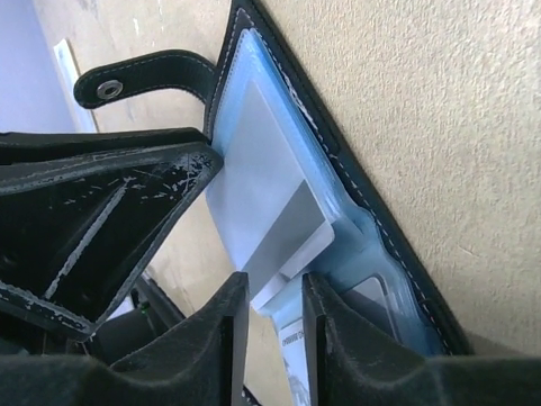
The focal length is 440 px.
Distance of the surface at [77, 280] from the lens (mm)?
I'd estimate 158 mm.
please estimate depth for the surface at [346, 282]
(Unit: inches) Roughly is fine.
Around 5 in.
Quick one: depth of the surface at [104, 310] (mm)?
Depth: 163 mm.
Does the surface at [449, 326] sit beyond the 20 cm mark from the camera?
no
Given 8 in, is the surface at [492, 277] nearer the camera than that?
yes
